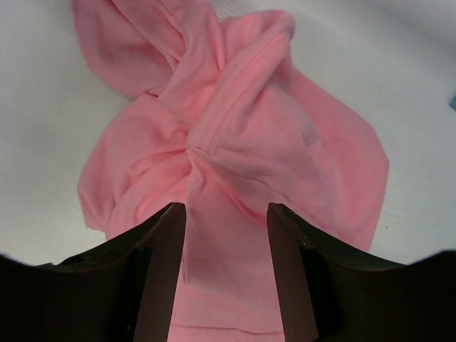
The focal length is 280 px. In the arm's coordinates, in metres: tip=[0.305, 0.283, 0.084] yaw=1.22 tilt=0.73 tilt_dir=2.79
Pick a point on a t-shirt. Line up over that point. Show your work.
T-shirt: pixel (249, 107)
Going straight down, the gripper lands at: (226, 196)
Gap right in the image ≈ 0.015 m
Gap up in the image ≈ 0.055 m
Image right, in the arm's axes = (cos(yaw), sin(yaw)) = (cos(1.22), sin(1.22)) = (0.344, 0.939)
Image up, in the arm's axes = (-sin(yaw), cos(yaw)) = (-0.939, 0.344)
Move = gap right × image right + gap up × image up = 0.015 × (0.344, 0.939) + 0.055 × (-0.939, 0.344) = (-0.046, 0.033) m
Target = tip + move = (0.305, 0.283) + (-0.046, 0.033) = (0.259, 0.316) m
Length of the move = √((-0.046)² + 0.033²) = 0.057 m
Already lined up (within 0.02 m)? 0.057 ≥ 0.02, so no
